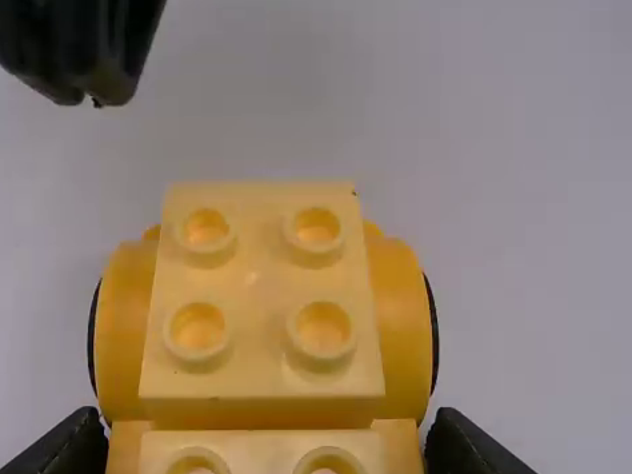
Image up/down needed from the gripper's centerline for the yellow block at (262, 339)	up
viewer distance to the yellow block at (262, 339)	7.4 cm
